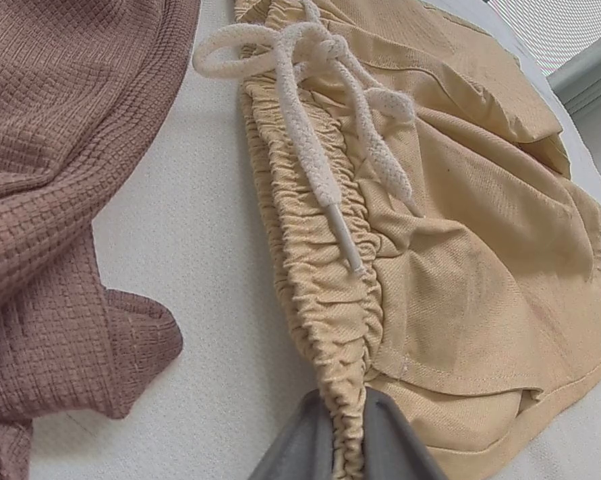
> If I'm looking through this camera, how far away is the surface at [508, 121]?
20.0 centimetres.
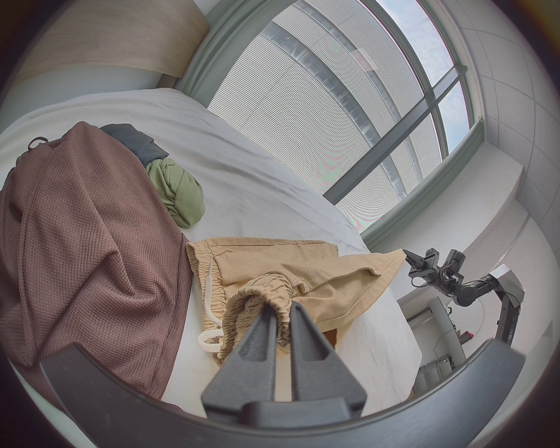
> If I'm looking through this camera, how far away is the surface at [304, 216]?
60.8 centimetres.
